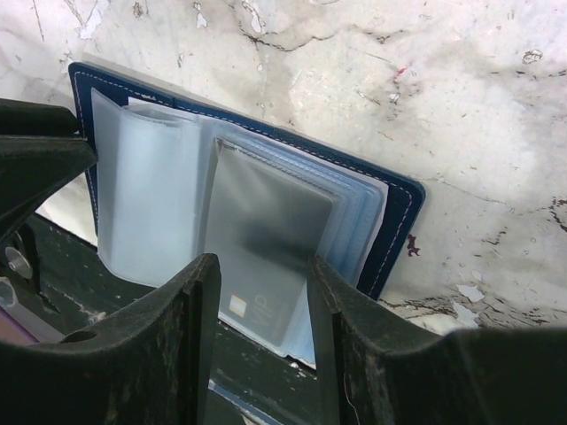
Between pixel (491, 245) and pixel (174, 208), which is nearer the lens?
pixel (491, 245)

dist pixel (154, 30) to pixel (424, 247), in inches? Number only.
5.2

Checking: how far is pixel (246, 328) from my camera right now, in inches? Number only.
7.7

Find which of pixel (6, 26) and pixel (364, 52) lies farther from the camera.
pixel (6, 26)

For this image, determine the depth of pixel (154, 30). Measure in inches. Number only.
5.9

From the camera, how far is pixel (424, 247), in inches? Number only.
5.4

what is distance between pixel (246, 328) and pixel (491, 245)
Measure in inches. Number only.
4.7

